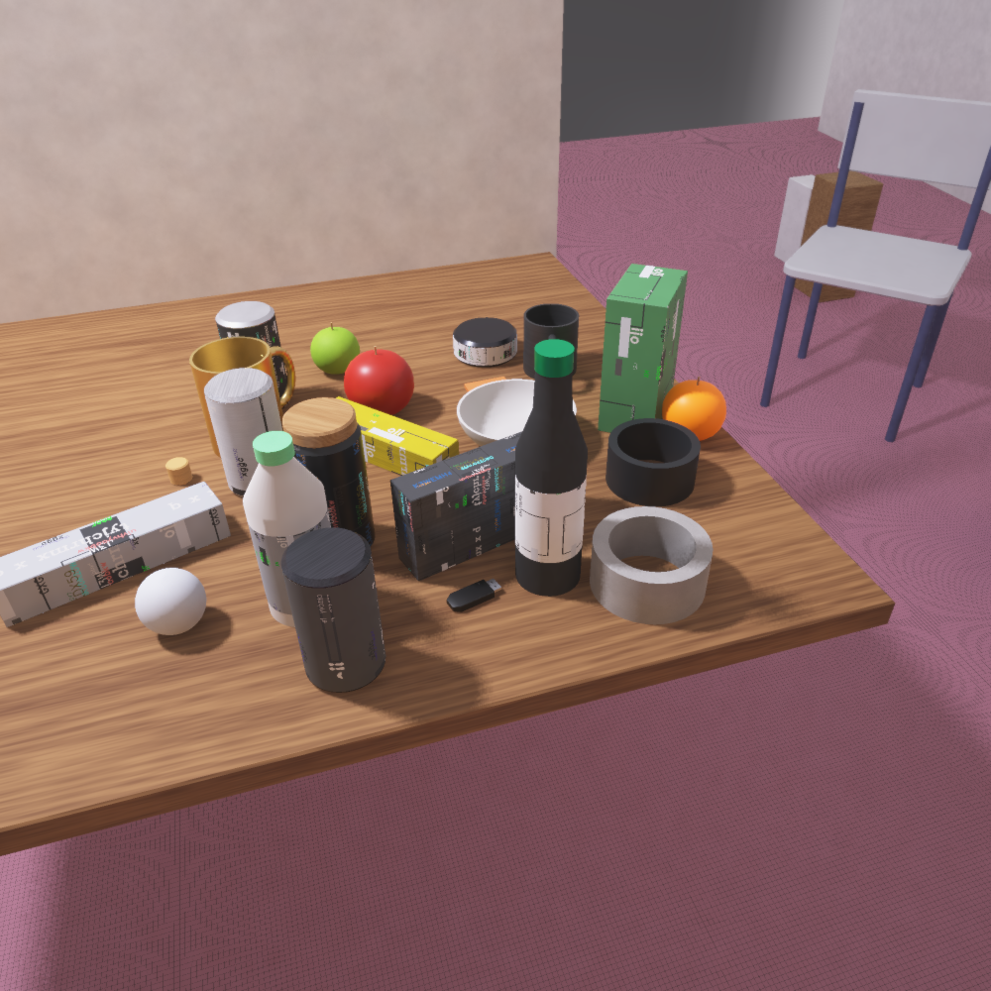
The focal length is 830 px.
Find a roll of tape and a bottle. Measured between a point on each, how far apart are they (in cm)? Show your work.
Roll of tape: pixel (652, 477), depth ≈ 82.7 cm
Bottle: pixel (550, 479), depth ≈ 66.9 cm
Offset across the image ≈ 11.2 cm
Depth offset = 82.7 - 66.9 = 15.8 cm
Distance = √(offset across the image² + depth offset²) = √(11.2² + 15.8²) = 19.4 cm
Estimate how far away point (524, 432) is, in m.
0.672
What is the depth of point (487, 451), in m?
0.767
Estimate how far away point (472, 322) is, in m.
1.119
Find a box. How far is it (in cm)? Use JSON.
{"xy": [640, 344], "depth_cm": 88.1}
